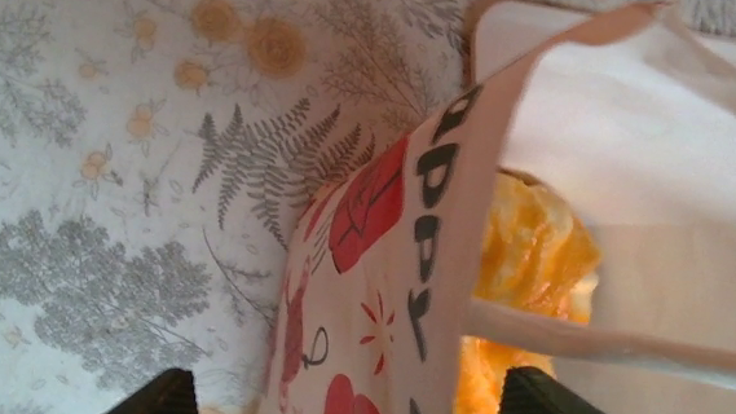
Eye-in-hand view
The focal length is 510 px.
Which direction, left or right, in the camera's frame, would you tell someone to slide the gripper so it sits level with the bread near (x=534, y=245) side to side? Format: JSON
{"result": "right"}

In the unaltered camera image, is the bread near (x=534, y=245) to the left or right of the gripper? Format: JSON
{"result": "right"}

